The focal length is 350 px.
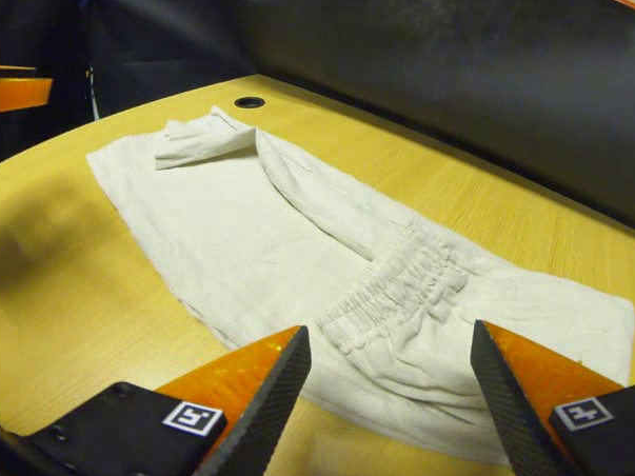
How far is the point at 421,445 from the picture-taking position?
18.2 centimetres

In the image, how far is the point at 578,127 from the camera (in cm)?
32.7

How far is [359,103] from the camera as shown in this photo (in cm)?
58.4

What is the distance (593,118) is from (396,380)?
428 millimetres

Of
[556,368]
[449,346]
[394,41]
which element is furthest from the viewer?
[394,41]

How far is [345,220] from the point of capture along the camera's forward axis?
0.349 meters

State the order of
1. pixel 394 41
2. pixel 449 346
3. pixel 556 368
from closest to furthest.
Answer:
1. pixel 556 368
2. pixel 449 346
3. pixel 394 41

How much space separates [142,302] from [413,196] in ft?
1.101

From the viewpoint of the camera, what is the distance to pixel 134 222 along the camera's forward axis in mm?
341

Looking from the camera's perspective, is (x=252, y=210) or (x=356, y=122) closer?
(x=252, y=210)

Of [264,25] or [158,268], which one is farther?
[264,25]

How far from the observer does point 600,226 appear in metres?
0.367

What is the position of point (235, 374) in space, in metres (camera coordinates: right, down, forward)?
(-0.033, 0.058, 0.116)

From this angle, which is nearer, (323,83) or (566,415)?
(566,415)

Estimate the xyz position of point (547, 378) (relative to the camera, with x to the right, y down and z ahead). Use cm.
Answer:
(7.4, 6.0, 8.8)

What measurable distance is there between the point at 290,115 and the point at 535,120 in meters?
0.405

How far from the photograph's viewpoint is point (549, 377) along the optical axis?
0.088 m

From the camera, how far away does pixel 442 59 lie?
1.255 ft

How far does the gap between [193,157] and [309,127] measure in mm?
209

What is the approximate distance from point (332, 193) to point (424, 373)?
0.816 ft

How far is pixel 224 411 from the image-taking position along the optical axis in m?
0.091

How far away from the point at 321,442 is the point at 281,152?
37.6 cm

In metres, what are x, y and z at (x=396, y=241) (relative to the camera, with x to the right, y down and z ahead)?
(0.062, 0.004, 0.263)
